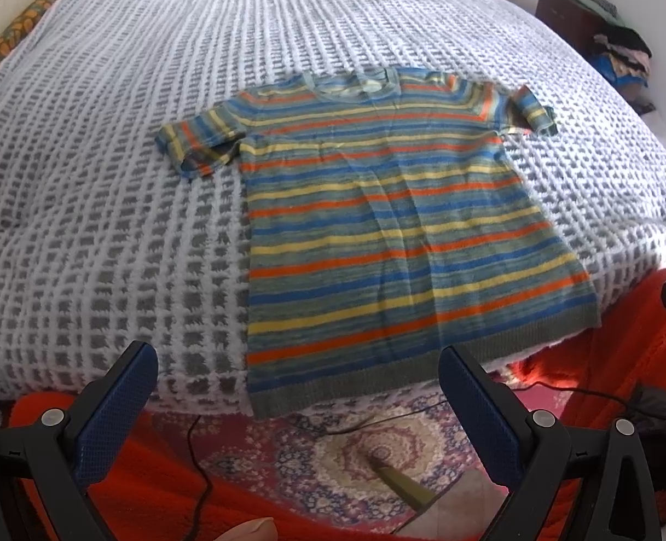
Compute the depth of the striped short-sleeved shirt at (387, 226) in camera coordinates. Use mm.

about 374mm

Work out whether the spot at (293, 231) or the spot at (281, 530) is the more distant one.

the spot at (293, 231)

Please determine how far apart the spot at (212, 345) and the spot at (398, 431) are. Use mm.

about 570mm

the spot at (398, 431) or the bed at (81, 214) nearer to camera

the bed at (81, 214)

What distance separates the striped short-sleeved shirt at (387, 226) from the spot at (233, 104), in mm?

about 338mm

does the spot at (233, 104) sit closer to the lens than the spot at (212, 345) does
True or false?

false

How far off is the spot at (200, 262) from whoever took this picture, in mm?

about 353mm

